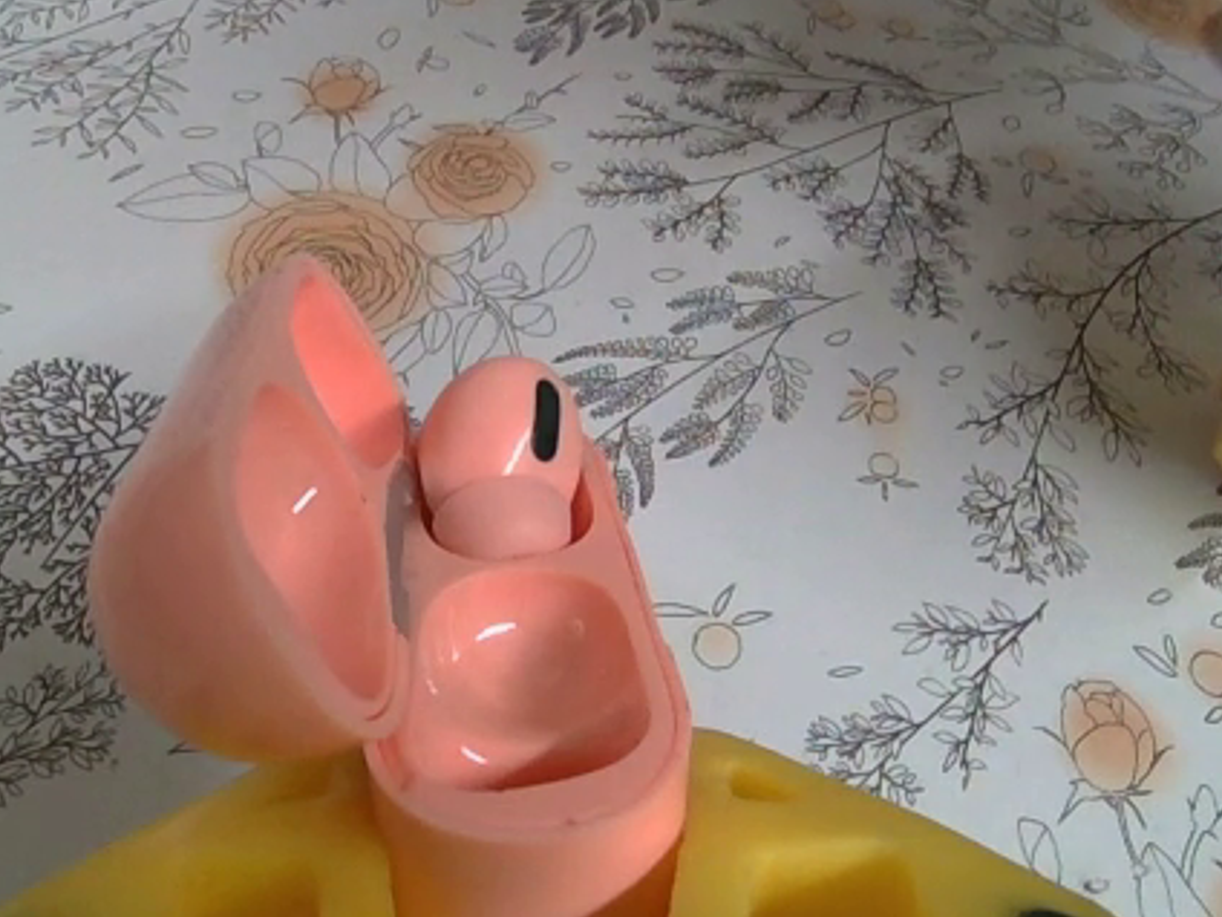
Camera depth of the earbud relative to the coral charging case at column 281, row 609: farther.
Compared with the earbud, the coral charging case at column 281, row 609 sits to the left in the photo.
